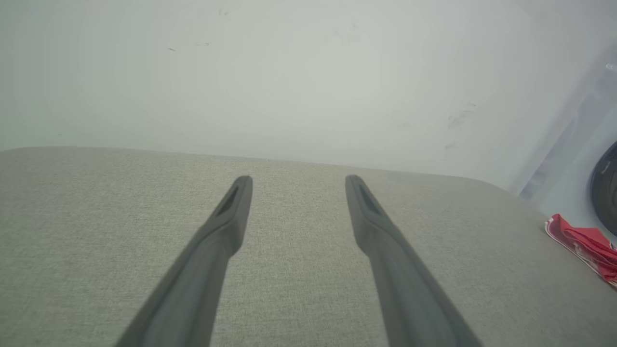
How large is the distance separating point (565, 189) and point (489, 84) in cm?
52.1

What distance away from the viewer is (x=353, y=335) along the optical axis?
0.201 m

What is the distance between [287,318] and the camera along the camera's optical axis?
20.1cm

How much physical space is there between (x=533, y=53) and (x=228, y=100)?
91.5cm

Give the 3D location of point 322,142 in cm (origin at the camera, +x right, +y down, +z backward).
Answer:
(4.1, -6.8, -69.3)

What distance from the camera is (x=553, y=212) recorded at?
85.4cm

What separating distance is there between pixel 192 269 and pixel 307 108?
60.0 cm

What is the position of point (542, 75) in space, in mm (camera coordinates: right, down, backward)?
(765, -296, -730)

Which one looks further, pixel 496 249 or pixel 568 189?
pixel 568 189

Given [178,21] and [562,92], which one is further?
[562,92]

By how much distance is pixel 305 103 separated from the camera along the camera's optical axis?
0.626 meters

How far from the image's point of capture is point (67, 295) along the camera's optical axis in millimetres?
177

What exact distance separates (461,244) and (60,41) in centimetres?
83.3

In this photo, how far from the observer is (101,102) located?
1.731 feet

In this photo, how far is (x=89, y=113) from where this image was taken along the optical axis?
1.749 feet

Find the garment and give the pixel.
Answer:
(585, 246)

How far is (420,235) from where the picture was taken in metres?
0.331

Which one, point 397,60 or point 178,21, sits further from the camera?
point 397,60
